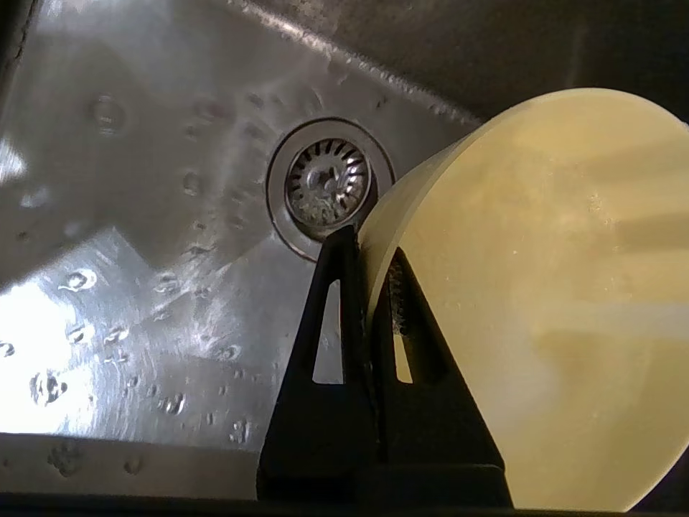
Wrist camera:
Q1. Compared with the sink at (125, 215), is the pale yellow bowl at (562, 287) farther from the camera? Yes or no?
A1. No.

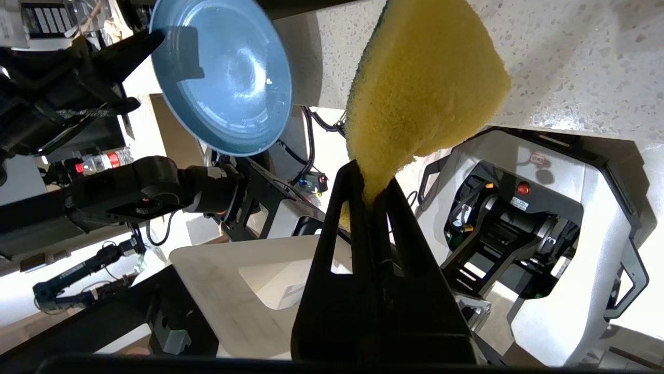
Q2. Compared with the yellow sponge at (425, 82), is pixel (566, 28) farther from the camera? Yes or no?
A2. Yes.

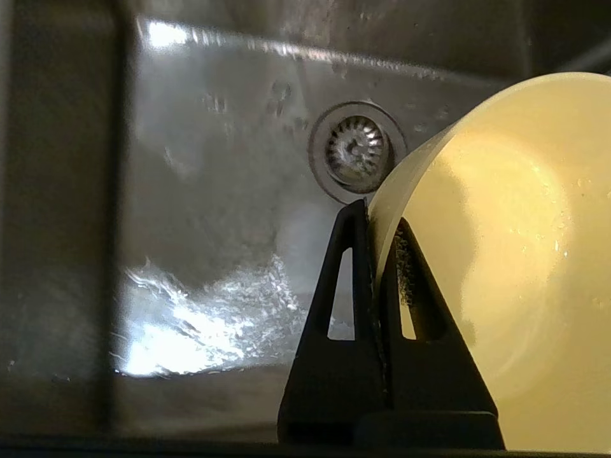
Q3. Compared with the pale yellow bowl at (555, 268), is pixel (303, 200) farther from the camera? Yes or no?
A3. Yes.

